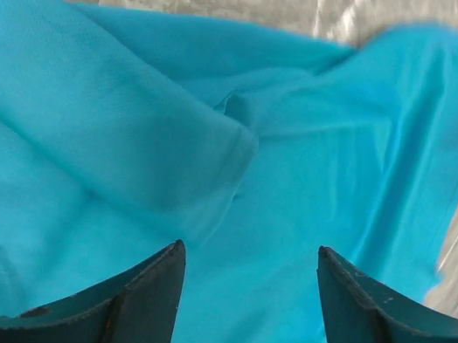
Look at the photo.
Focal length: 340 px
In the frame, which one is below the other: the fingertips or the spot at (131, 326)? The spot at (131, 326)
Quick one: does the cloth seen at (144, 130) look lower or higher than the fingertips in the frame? Higher
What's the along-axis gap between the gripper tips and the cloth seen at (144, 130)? 6.9 centimeters
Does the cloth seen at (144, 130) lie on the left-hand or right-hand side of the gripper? Left
